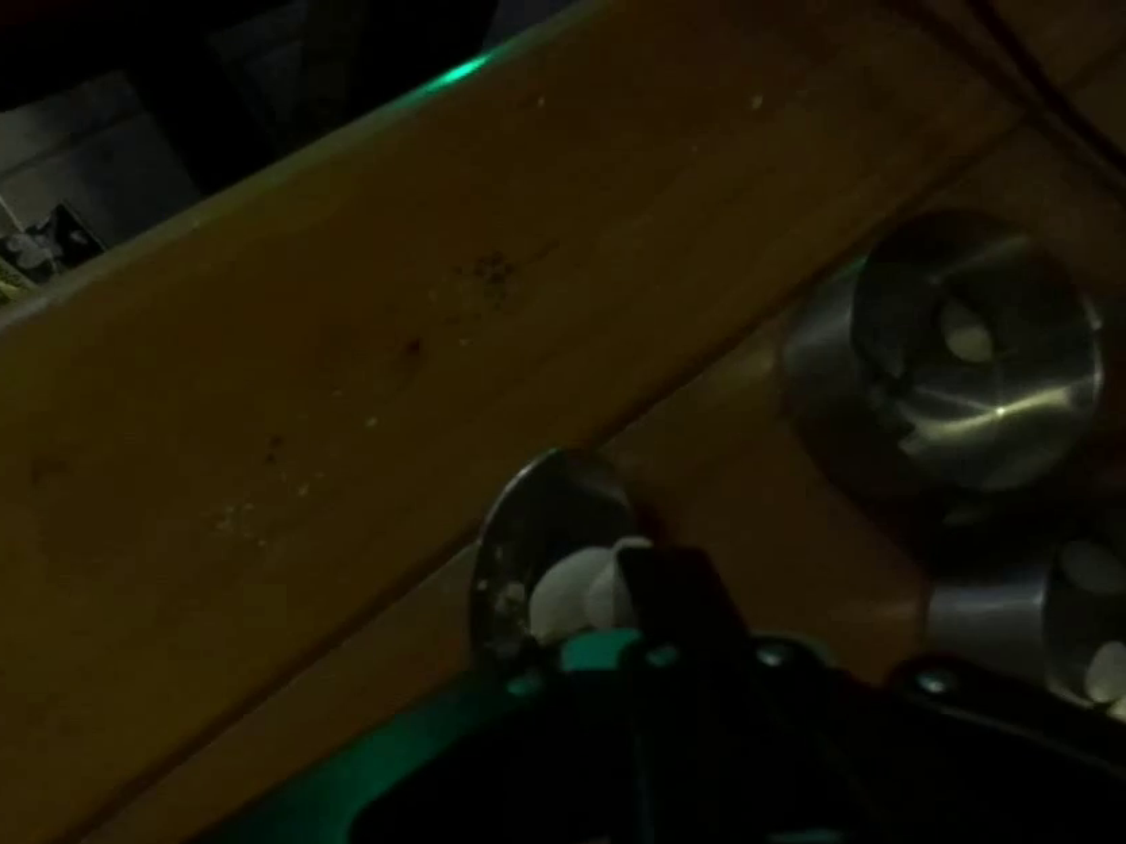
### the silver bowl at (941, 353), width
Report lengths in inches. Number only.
2.7

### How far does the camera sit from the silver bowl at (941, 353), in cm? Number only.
23.6

